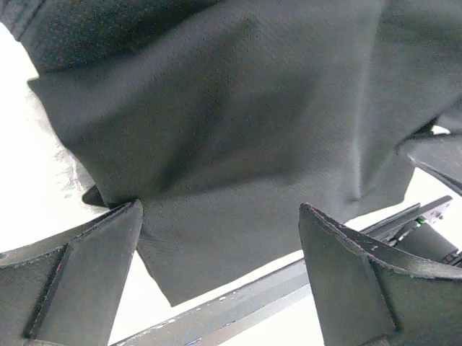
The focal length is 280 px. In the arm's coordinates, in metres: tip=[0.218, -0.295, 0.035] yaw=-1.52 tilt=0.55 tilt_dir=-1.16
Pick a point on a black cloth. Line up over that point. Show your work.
Black cloth: at (241, 112)
Where the gripper would land: (208, 194)
Offset right in the image ≈ 0.017 m
Offset up in the image ≈ 0.047 m
Image right, in the arm's axes = (cos(yaw), sin(yaw)) = (cos(-1.52), sin(-1.52)) = (0.051, -0.999)
Image up, in the arm's axes = (-sin(yaw), cos(yaw)) = (0.999, 0.051)
Move = offset right × image right + offset up × image up = 0.017 × (0.051, -0.999) + 0.047 × (0.999, 0.051) = (0.048, -0.015) m
Target = tip + move = (0.218, -0.295) + (0.048, -0.015) = (0.266, -0.310) m
Length of the move = √(0.048² + (-0.015)²) = 0.050 m
Lined up already (within 0.02 m)? 0.050 ≥ 0.02, so no
